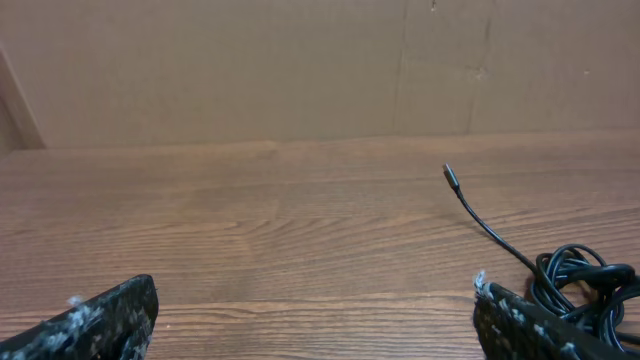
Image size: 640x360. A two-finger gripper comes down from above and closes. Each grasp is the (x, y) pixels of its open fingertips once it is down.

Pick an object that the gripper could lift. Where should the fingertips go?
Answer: [[451, 209], [473, 206]]

